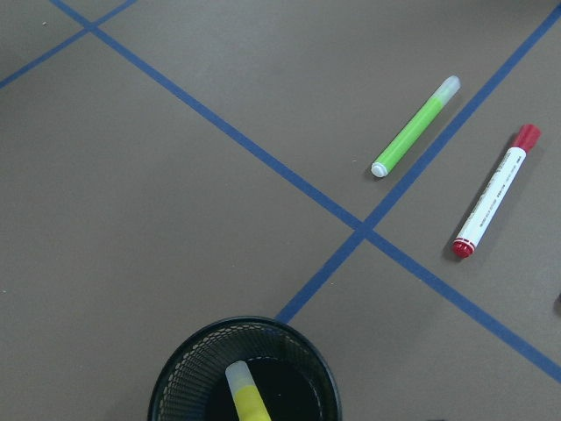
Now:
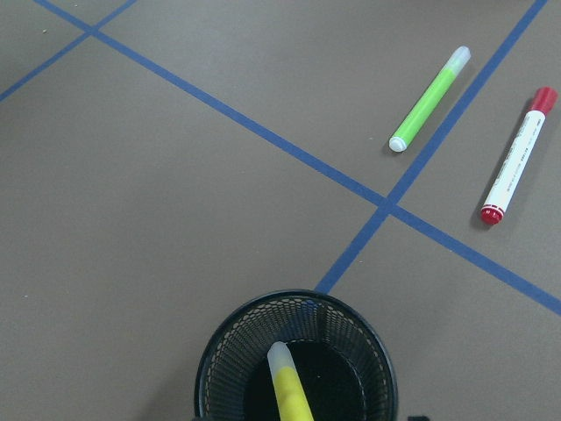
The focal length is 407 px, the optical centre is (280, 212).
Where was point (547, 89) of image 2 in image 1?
[530, 127]
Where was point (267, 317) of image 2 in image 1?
[229, 338]
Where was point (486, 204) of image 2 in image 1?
[458, 237]
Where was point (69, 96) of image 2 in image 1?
[63, 93]
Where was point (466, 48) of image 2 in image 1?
[457, 78]
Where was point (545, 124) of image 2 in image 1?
[525, 162]
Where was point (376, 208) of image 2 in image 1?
[352, 231]
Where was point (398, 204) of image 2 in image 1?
[374, 230]
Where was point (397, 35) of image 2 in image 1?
[391, 58]
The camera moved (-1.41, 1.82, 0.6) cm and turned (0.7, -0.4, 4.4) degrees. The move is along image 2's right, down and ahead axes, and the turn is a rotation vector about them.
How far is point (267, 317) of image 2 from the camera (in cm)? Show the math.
In image 1: (229, 338)
Lens distortion: small
Without the rotation = (229, 338) rotated by (-0.7, 0.4, -4.4) degrees = (242, 347)
Disparity in y = 347 - 317 = 30 px
Pixels from centre = 347 - 212 = 135 px
Depth = (focal length * move down - pixels from centre * move ahead) / disparity = (407 * 1.82 - 135 * 0.6) / 30 = (740.74 - 81) / 30 = 659.74 / 30 = 22.0 cm
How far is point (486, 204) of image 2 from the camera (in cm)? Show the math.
In image 1: (458, 237)
Lens distortion: small
Without the rotation = (458, 237) rotated by (-0.7, 0.4, -4.4) degrees = (463, 228)
Disparity in y = 228 - 204 = 24 px
Pixels from centre = 228 - 212 = 16 px
Depth = (focal length * move down - pixels from centre * move ahead) / disparity = (407 * 1.82 - 16 * 0.6) / 24 = (740.74 - 9.6) / 24 = 731.14 / 24 = 30.5 cm
